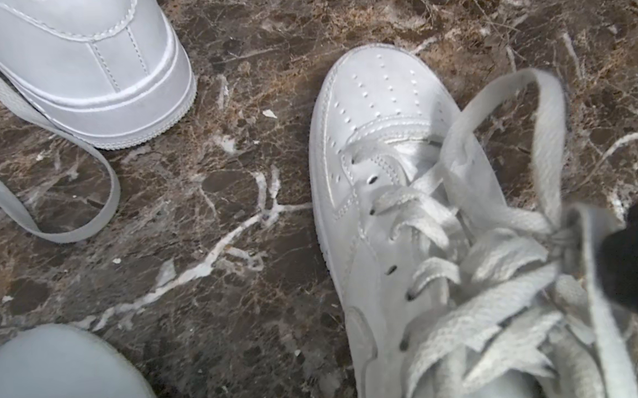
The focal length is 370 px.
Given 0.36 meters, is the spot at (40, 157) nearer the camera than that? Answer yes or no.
Yes.

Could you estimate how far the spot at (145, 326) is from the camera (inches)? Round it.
8 inches.

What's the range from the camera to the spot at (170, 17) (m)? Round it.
0.27 meters.

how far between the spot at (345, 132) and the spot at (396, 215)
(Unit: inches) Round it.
2 inches.

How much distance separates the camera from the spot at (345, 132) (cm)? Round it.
16 centimeters.

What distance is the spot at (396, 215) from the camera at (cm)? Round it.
12 centimeters.

